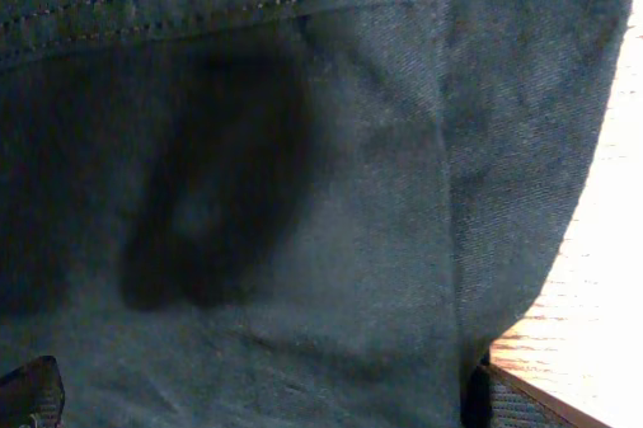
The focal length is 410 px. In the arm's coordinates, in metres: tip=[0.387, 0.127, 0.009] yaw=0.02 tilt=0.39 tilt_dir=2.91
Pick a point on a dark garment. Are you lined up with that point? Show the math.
Dark garment: pixel (32, 108)
Spot straight below the gripper: (286, 349)
Offset right in the image: about -0.075 m
Offset up in the image: about 0.058 m
Image right, in the arm's axes = (cos(yaw), sin(yaw)) = (cos(0.02), sin(0.02)) = (1.000, 0.020)
Image up, in the arm's axes = (-sin(yaw), cos(yaw)) = (-0.020, 1.000)
Move = offset right * image right + offset up * image up = -0.075 * (1.000, 0.020) + 0.058 * (-0.020, 1.000) = (-0.076, 0.057) m
New position = tip + move = (0.387, 0.127) + (-0.076, 0.057) = (0.311, 0.184) m
Distance to move = sqrt((-0.076)^2 + 0.057^2) = 0.095 m
Lined up (within 0.02 m)? 0.095 >= 0.02, so no
